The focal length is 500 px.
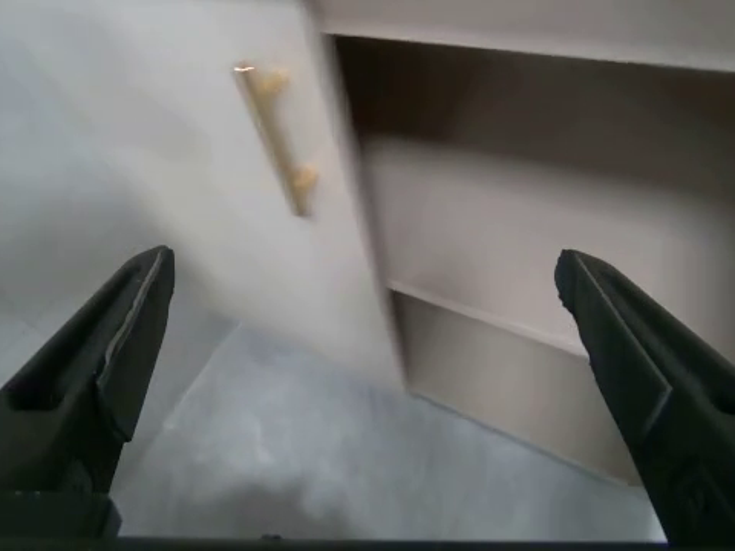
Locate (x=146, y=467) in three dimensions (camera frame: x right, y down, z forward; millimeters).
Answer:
(-403, 350, 887)

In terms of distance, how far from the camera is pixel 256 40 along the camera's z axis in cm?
31.6

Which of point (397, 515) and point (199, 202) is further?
point (397, 515)

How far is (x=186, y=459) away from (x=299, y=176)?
692 millimetres

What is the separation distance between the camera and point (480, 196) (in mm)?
607

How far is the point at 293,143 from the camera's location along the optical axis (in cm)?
38.4

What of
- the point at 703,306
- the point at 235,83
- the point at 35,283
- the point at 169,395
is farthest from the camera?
the point at 169,395

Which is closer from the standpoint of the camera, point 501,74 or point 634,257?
point 634,257

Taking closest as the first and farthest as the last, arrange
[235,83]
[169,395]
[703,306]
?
[235,83] < [703,306] < [169,395]

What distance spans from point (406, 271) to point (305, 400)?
1.462 ft

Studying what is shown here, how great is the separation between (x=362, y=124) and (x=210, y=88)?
13.61 inches

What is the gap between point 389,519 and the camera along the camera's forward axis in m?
0.78

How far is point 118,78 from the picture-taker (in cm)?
43.0

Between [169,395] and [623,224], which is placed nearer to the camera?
[623,224]

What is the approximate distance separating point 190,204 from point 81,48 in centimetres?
20.2

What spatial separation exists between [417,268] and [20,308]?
52.2 cm

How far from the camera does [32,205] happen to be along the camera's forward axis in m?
0.59

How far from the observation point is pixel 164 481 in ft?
2.84

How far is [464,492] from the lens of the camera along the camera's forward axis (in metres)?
0.78

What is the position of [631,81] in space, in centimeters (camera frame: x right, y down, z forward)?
(34.3, -25.3, 67.8)

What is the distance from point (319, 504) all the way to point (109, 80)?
0.67 metres

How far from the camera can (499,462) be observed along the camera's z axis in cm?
79.8

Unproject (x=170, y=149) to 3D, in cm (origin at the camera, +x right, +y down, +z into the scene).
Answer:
(-19.7, -12.7, 49.1)
